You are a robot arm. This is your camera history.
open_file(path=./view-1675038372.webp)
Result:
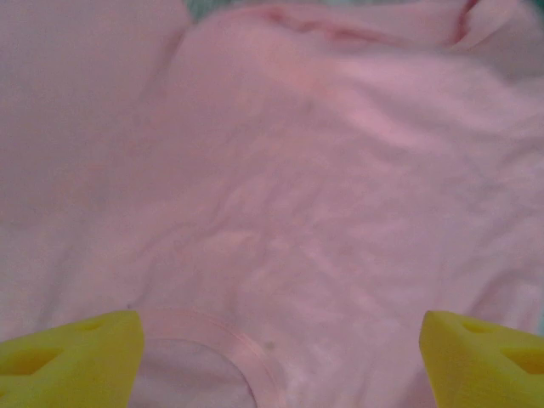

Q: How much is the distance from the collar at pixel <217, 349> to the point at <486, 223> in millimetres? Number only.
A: 286
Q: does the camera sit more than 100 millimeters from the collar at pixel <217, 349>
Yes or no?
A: Yes
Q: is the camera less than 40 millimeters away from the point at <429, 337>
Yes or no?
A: No
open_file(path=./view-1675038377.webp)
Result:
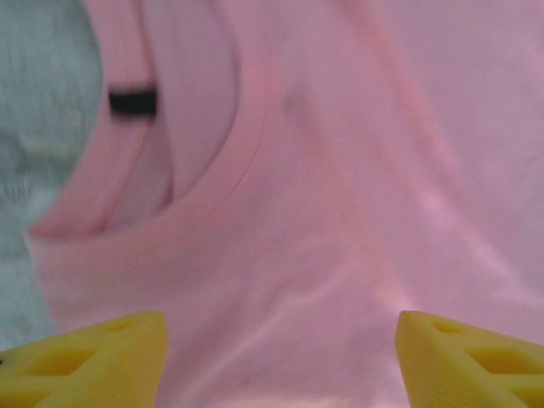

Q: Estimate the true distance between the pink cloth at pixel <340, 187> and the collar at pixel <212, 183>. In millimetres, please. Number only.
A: 70
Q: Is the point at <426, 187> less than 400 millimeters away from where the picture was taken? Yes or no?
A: Yes
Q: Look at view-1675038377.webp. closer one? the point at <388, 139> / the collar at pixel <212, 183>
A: collar at pixel <212, 183>
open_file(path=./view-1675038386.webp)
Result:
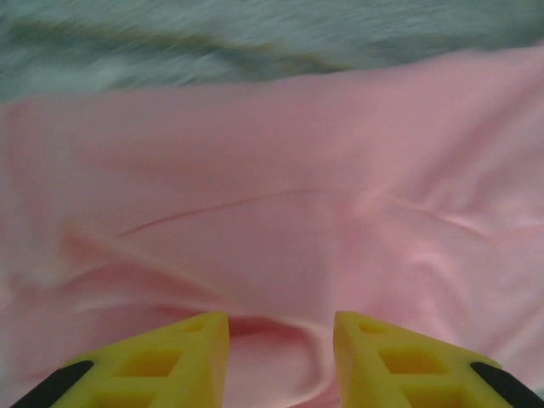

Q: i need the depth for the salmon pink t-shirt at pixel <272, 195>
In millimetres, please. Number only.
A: 152
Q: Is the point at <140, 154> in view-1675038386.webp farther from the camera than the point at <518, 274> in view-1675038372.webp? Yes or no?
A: No
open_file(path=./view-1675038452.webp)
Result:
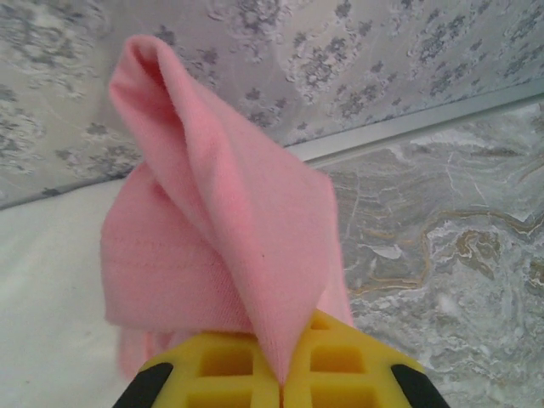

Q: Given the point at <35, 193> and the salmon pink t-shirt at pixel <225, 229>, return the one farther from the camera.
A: point at <35, 193>
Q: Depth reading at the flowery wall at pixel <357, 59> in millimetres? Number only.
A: 271
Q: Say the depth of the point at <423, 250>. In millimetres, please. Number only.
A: 317
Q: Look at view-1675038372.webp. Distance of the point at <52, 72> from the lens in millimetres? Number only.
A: 222
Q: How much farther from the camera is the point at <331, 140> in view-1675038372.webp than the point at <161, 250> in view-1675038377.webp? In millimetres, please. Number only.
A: 129
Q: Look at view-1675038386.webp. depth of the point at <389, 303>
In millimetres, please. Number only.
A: 168
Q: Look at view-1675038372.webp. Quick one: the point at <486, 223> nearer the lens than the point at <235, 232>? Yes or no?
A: No
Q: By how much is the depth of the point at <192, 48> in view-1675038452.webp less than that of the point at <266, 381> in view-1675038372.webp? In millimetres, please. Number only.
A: 38
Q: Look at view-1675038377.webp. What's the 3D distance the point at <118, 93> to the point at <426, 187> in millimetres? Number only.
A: 176
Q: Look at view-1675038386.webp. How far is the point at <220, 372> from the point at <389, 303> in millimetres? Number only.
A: 111
